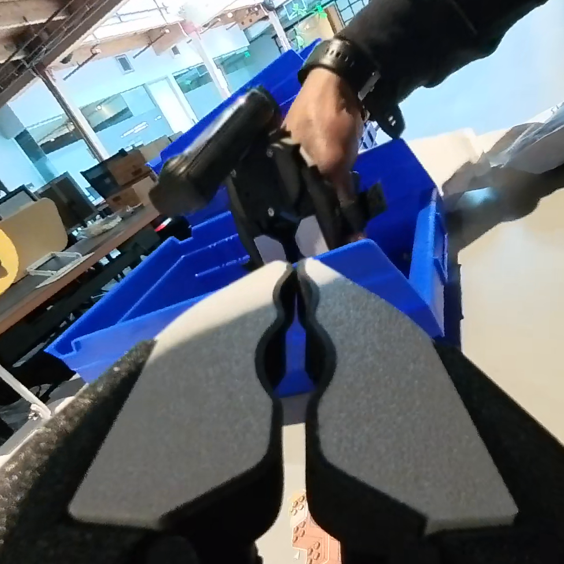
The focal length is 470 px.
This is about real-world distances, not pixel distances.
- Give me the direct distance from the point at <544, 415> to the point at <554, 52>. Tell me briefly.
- Straight line: 112 centimetres.
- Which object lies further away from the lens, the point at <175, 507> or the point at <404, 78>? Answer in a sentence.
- The point at <404, 78> is deeper.
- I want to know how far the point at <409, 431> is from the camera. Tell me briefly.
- Roughly 7 centimetres from the viewpoint.
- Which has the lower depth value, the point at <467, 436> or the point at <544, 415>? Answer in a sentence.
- The point at <467, 436> is nearer the lens.
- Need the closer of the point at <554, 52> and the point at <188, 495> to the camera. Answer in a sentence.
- Pretty sure it's the point at <188, 495>.
